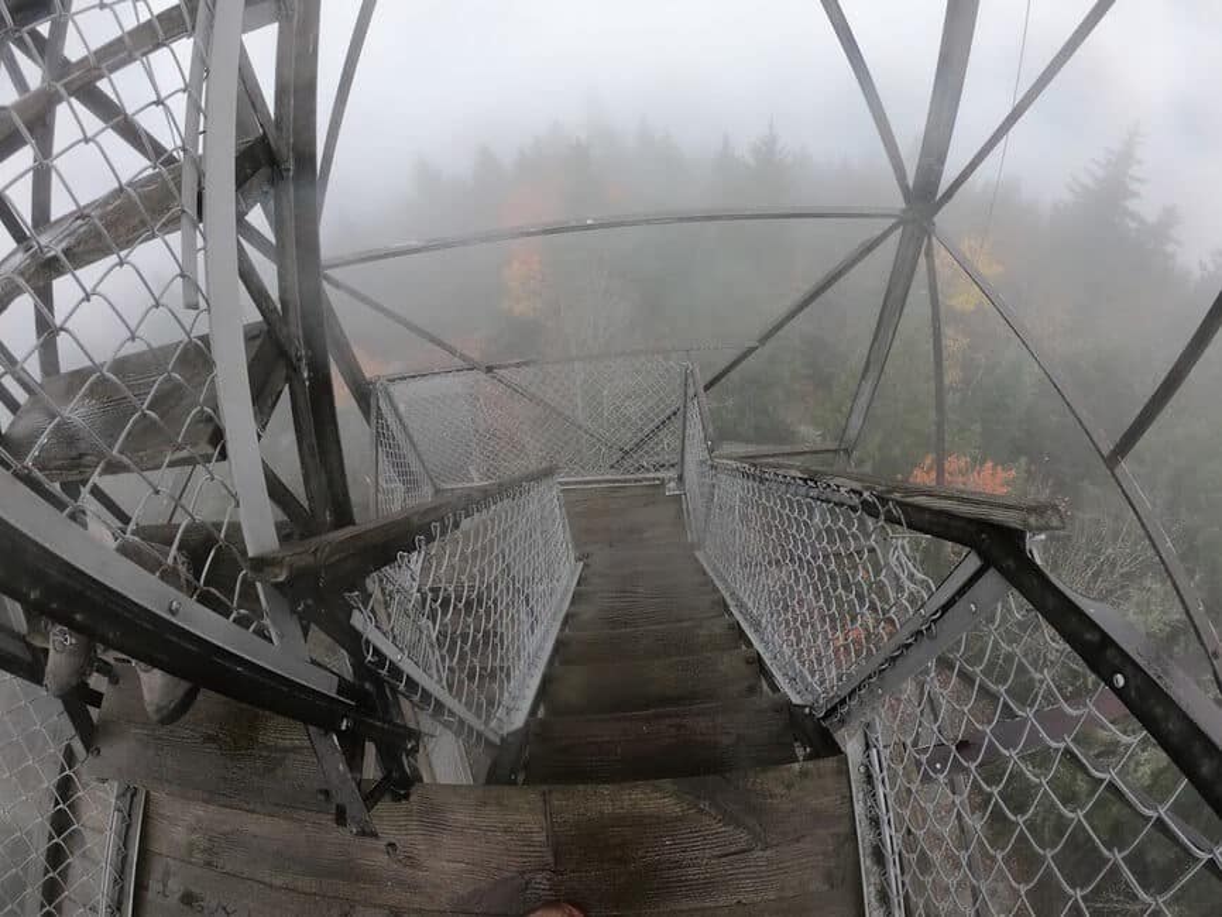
Operator: Need the camera-distance difference: the surface at (611, 687) minus the surface at (51, 557). No need to be exact.
Robot: Approx. 5 ft
Operator: please estimate depth for the steel beam at (611, 225)
No need to be exact.
Robot: Approx. 12 ft
Operator: Tell me the distance from the camera to the wooden platform at (586, 804). No need to be exact.
Robot: Approx. 4 ft
Operator: What's the depth of the surface at (244, 748) in this frame? No need to be exact.
Robot: Approx. 4 ft
Operator: Roughly how far is the wooden platform at (586, 804) from the steel beam at (611, 225) in the actual scene? No need to be exact.
Robot: Approx. 9 ft
Operator: In three-dimensional space, how far apart are the surface at (51, 557) and the surface at (1164, 703)? No need to be exact.
Robot: Approx. 4 ft
Operator: what is distance between the surface at (244, 748) and the surface at (611, 687)
No need to be exact.
Robot: Approx. 4 ft
